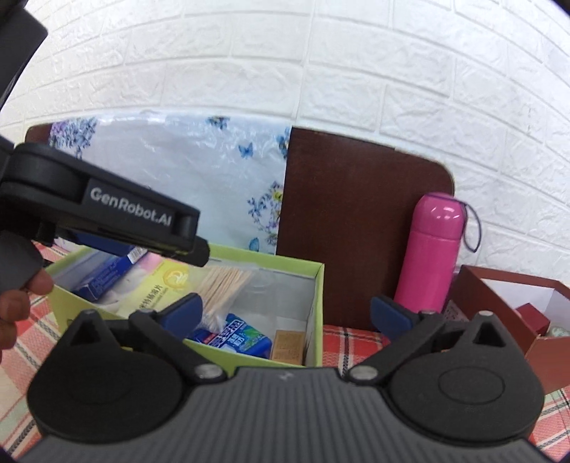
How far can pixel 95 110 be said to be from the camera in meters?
0.334

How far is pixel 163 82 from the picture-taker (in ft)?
1.017

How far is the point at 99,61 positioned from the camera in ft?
1.009

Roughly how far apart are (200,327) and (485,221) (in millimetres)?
382

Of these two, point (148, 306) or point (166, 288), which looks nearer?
point (148, 306)

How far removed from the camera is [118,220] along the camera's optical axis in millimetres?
76

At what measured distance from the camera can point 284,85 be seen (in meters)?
0.294

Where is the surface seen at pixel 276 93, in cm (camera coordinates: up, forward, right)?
(17.3, 29.8, -1.1)

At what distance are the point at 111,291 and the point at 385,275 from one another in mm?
322

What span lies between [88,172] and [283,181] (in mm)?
251

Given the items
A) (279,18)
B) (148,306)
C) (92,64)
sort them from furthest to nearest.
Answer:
1. (92,64)
2. (279,18)
3. (148,306)

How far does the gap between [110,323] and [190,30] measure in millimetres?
392

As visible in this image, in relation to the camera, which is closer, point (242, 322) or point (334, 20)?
point (242, 322)

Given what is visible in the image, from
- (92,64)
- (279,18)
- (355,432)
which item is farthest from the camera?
(92,64)

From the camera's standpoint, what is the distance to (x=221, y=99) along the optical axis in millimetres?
309

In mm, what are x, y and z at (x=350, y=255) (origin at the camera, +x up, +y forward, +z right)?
(-29, 316, 79)

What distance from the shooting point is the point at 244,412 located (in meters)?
0.043

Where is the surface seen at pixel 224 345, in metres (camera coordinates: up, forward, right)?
(-0.094, 0.201, -0.051)

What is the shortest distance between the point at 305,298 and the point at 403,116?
255mm

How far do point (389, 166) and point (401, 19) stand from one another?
0.215m

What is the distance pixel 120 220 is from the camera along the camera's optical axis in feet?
0.250

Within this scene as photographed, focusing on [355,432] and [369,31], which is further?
[369,31]

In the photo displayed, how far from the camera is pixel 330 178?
11.66 inches
